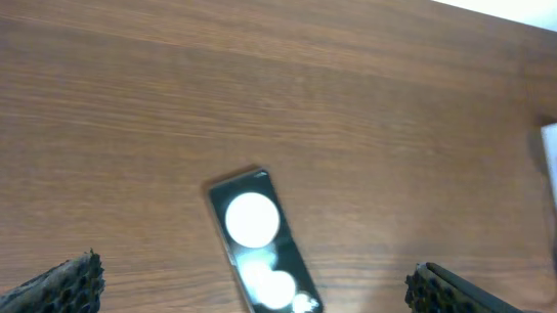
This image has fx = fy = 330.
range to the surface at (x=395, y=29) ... 0.49 meters
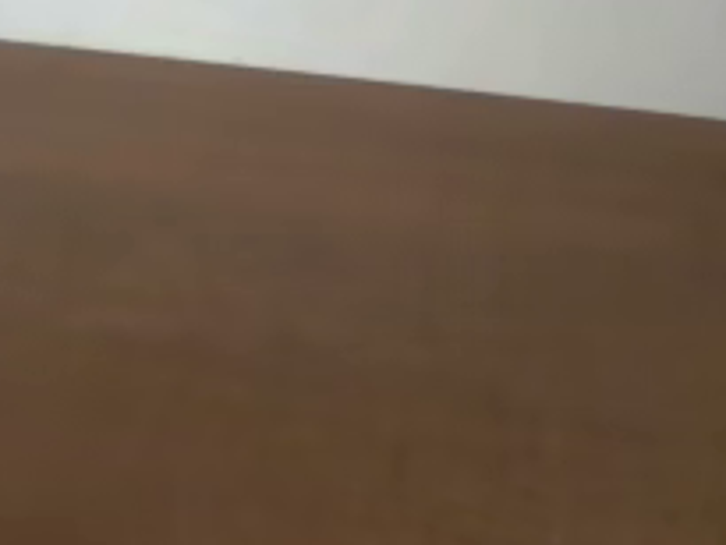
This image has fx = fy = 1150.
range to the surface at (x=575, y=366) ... 0.42 meters
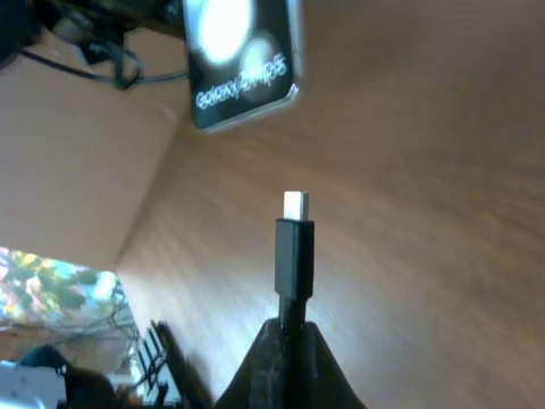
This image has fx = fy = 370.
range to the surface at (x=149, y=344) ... 0.58 meters
